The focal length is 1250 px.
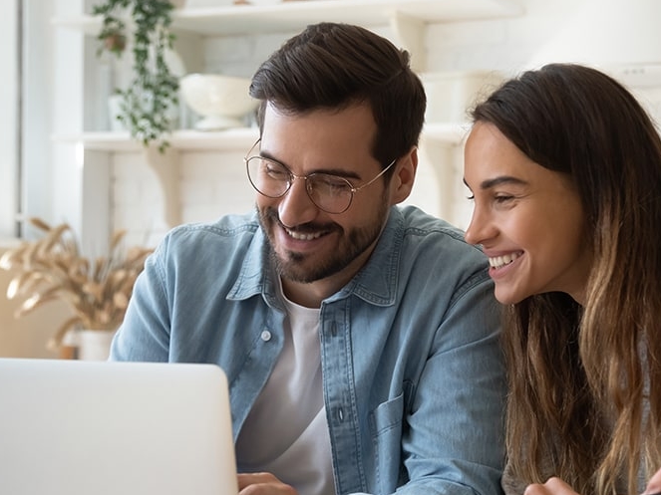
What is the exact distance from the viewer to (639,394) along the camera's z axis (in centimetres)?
137

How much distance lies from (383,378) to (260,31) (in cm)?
189

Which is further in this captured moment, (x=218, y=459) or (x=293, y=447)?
(x=293, y=447)

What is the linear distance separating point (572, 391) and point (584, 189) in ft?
0.89

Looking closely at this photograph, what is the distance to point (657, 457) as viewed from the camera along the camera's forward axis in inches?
53.2

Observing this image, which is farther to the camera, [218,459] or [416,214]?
[416,214]

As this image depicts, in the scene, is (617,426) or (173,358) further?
(173,358)

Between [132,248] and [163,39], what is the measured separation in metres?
0.55

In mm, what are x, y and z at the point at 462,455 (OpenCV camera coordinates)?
(159, 251, 1506)

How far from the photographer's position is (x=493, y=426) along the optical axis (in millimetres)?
1536

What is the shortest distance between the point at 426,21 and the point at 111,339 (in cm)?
112

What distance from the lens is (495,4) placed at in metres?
2.96

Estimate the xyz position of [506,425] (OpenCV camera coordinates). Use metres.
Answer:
(0.22, 0.22, 1.53)

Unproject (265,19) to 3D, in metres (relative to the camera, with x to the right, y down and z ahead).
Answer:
(-0.16, -0.58, 3.20)

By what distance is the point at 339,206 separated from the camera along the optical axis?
1629 millimetres

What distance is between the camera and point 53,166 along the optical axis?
11.8 feet

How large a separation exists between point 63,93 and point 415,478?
2.34 metres

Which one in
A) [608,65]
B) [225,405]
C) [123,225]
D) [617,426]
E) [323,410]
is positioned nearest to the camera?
[225,405]

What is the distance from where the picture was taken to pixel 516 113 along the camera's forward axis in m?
1.41

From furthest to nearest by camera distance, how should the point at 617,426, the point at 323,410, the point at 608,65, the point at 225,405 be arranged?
the point at 608,65 > the point at 323,410 > the point at 617,426 > the point at 225,405

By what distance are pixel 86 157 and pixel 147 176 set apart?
0.17 m

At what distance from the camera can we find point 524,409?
149 cm

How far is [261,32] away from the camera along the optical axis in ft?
11.0
